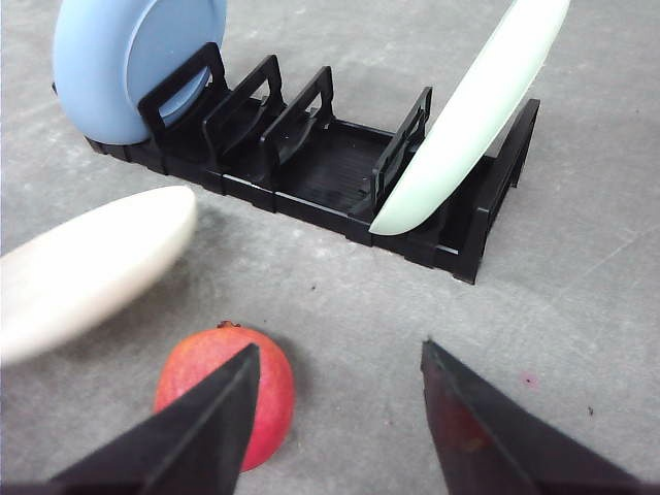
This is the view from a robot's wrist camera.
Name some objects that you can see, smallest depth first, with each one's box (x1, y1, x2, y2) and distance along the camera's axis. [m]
1. white plate: [370, 0, 570, 235], 0.218 m
2. red pomegranate: [154, 322, 295, 471], 0.252 m
3. white plate: [0, 187, 196, 366], 0.282 m
4. blue plate: [54, 0, 226, 144], 0.333 m
5. black dish rack: [88, 43, 540, 284], 0.421 m

